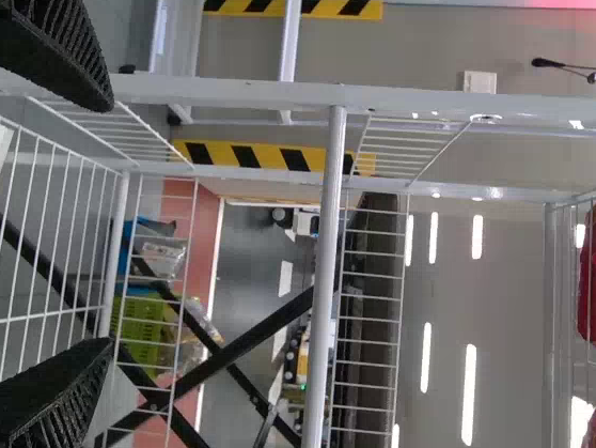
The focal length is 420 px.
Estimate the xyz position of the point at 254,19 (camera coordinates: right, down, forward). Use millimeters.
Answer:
(-175, -826, 1682)

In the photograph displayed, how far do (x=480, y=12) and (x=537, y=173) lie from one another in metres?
0.656

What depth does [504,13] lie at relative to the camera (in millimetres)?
1597

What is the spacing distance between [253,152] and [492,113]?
4.594 feet

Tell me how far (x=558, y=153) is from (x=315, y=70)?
92.8 centimetres

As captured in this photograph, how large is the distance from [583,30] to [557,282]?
151.1 centimetres

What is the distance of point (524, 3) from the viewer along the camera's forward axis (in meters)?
1.596

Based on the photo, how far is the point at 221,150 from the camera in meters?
1.646

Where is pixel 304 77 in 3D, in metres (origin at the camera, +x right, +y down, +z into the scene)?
(0.026, -0.569, 1.630)

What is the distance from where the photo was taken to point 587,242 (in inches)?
17.34

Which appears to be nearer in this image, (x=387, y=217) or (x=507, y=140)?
(x=387, y=217)

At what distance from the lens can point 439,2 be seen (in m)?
1.622

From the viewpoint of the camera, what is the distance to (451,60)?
158.6cm

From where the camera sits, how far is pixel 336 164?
281 millimetres

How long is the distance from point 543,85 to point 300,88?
159.2 cm

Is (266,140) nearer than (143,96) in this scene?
No

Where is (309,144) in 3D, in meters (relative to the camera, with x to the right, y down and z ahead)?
(0.041, -0.300, 1.597)

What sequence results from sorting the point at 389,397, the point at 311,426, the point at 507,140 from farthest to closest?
the point at 507,140, the point at 389,397, the point at 311,426

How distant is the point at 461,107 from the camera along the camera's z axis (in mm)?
276

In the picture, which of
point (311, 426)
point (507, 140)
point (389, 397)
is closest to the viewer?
point (311, 426)

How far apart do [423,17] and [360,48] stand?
268 mm

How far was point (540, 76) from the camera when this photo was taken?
154.7 cm
